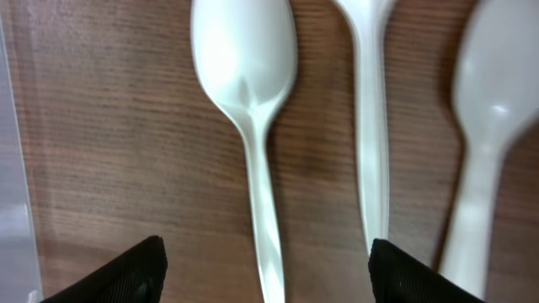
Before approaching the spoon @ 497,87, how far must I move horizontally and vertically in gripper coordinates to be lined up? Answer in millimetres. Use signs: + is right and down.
[88, -50]
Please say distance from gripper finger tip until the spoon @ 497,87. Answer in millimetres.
106
